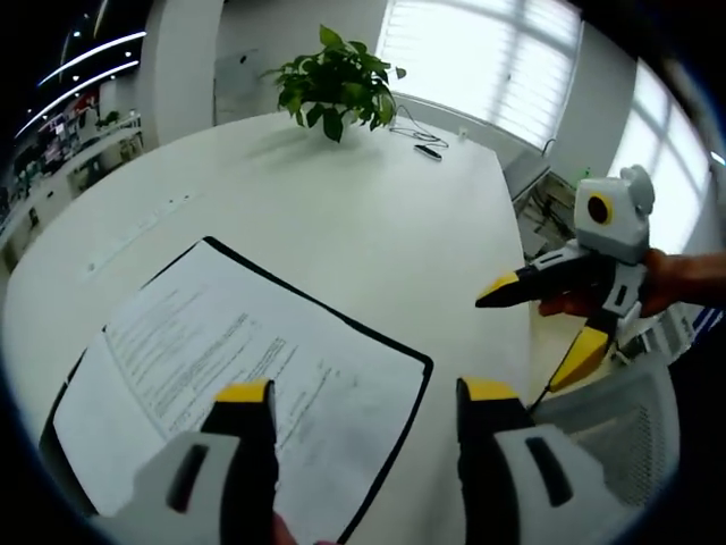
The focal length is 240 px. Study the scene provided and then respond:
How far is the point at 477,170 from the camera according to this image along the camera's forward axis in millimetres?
750

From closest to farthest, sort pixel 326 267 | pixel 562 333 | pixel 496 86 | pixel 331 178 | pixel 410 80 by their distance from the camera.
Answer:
pixel 326 267
pixel 331 178
pixel 562 333
pixel 496 86
pixel 410 80

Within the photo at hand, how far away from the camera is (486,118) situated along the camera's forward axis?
5.250 feet

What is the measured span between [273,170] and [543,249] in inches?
87.59

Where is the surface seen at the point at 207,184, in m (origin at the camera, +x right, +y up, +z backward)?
(-0.319, 0.176, -0.380)

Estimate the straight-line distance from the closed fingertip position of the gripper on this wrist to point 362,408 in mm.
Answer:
64

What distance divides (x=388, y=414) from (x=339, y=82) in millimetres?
713

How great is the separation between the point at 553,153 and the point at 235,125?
2350 millimetres

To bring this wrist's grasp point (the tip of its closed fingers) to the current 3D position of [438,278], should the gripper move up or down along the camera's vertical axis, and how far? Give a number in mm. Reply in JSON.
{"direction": "up", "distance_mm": 50}

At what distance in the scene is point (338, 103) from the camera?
532 mm

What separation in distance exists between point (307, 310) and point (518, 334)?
0.841 ft

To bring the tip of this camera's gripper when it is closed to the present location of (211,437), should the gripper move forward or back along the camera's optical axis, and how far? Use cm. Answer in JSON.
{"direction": "back", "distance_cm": 6.9}

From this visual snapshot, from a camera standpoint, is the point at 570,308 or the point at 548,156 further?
the point at 548,156

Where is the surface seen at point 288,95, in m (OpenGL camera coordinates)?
(-0.225, 0.514, -0.532)

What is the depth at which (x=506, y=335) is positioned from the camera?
0.820ft

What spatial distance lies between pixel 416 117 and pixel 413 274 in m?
2.122

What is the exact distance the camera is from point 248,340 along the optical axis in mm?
186

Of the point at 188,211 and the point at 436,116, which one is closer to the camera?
the point at 188,211

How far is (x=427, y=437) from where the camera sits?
0.160 meters

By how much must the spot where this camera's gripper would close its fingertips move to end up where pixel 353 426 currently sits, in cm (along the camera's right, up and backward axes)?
(-1.3, -5.5, -3.4)

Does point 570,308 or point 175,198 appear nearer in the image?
point 570,308

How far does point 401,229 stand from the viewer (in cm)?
36.2

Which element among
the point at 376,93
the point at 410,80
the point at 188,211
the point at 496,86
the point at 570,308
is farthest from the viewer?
the point at 410,80

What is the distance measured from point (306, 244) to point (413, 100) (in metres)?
2.146

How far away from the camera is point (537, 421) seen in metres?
0.163

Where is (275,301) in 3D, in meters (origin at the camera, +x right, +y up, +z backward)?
(-0.088, -0.028, -0.220)

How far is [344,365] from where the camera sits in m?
0.186
